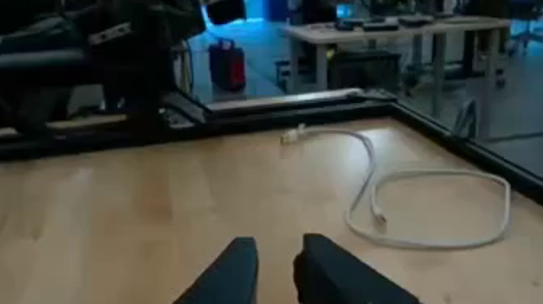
Report the depth value at the surface at column 332, row 42. Give it in cm. Round it. Number only.
280

Report the depth value at the surface at column 42, row 50. Give it in cm. Round it. Number only.
104

Report the depth value at the surface at column 469, row 266. Give it in cm. Round it. Number only.
42

